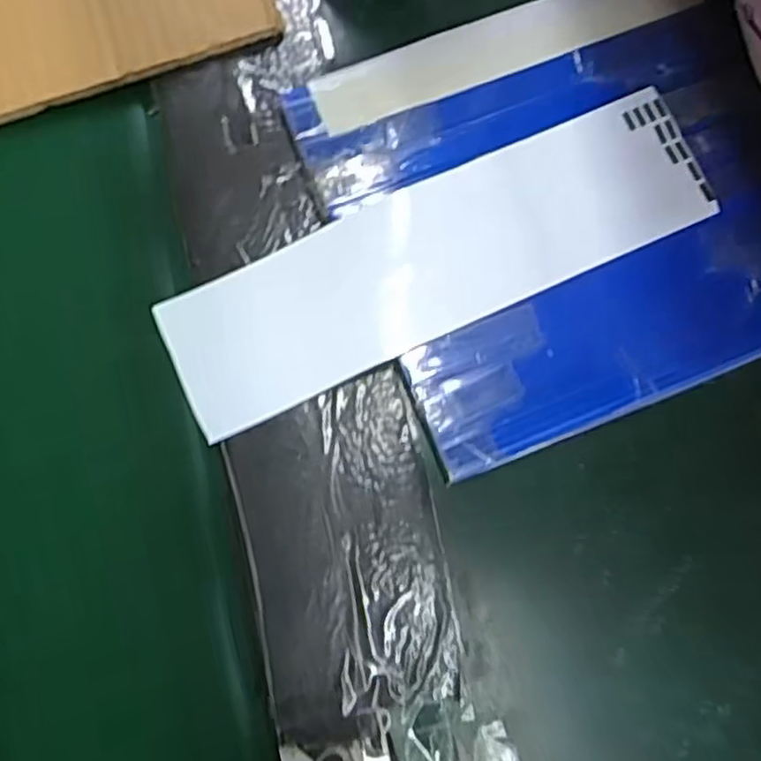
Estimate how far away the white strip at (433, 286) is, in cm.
30.3
